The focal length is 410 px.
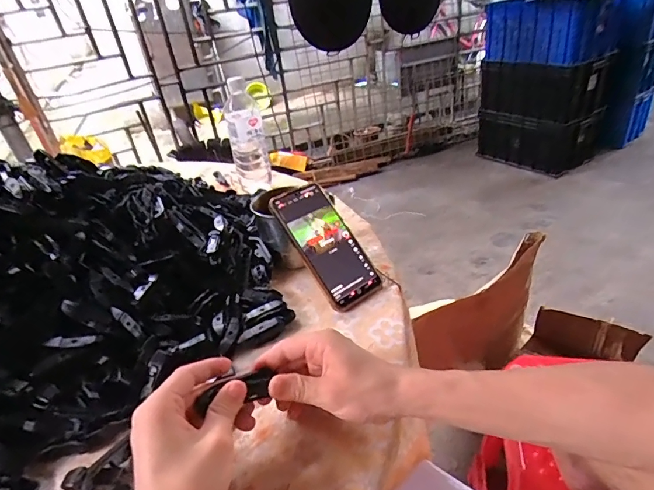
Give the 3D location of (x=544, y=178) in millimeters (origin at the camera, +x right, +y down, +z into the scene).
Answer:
(1297, -399, 2442)

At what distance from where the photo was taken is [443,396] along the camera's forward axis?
0.33m

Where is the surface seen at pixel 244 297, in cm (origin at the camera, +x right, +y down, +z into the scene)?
(-10.4, 6.6, 51.8)

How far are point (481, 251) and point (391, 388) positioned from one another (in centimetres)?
166.8

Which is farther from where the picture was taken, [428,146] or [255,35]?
[428,146]

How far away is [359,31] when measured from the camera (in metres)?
2.04

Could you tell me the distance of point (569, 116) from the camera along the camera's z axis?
7.825 ft

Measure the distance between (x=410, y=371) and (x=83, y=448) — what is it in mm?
303

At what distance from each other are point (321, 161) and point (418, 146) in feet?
2.34

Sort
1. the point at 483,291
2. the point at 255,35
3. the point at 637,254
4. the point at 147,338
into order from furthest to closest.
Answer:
1. the point at 255,35
2. the point at 637,254
3. the point at 483,291
4. the point at 147,338

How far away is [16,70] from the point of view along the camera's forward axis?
5.827ft

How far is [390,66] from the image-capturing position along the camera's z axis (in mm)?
2459

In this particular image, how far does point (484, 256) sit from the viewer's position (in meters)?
1.83

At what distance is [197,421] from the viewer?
1.037 ft

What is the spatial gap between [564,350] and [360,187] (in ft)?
5.23

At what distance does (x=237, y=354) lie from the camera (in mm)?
447

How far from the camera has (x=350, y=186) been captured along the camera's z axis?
245.8 centimetres

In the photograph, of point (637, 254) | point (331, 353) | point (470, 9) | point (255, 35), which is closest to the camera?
point (331, 353)

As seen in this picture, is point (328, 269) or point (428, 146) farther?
point (428, 146)

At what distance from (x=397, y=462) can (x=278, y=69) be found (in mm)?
2156

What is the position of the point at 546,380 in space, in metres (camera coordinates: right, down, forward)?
(0.168, 0.104, 0.314)

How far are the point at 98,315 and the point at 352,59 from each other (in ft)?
6.83
